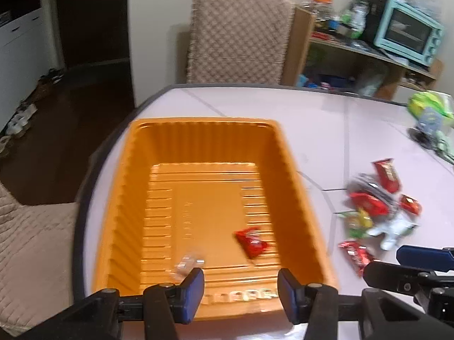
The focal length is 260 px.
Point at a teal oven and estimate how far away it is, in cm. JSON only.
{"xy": [407, 31], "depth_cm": 92.9}
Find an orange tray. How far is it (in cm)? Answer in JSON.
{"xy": [294, 184], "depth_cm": 29.8}
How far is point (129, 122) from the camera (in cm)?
44.4
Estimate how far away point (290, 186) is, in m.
0.303
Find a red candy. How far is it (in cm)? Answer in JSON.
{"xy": [251, 243], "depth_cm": 29.7}
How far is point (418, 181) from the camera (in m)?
0.455
